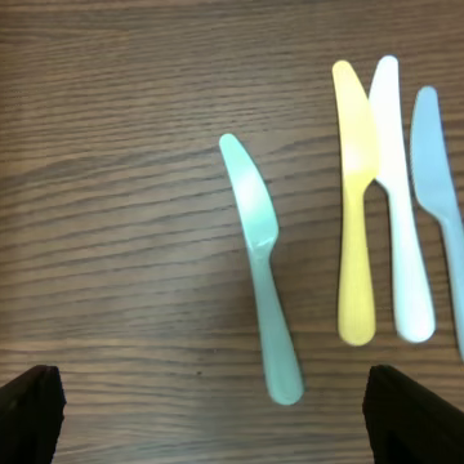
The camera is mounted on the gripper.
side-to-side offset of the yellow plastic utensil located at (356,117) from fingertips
Right 0.091m

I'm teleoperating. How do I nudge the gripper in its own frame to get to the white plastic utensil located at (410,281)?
Right 0.124m; down 0.064m; forward 0.150m

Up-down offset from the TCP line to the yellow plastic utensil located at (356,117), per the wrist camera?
Up 0.027m

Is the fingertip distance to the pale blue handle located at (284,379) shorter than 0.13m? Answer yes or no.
No

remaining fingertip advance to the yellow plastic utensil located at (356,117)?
0.193m

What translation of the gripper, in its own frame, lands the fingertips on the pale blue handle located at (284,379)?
Right 0.047m; down 0.122m; forward 0.128m

